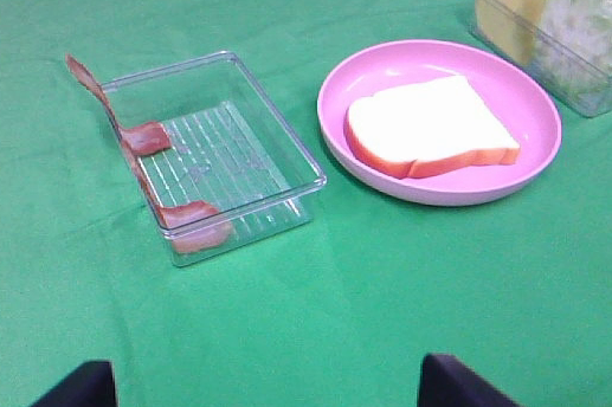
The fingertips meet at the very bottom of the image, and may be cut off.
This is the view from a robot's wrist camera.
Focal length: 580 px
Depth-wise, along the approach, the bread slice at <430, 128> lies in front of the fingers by 409 mm.
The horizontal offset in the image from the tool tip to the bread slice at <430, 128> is 150 mm right.
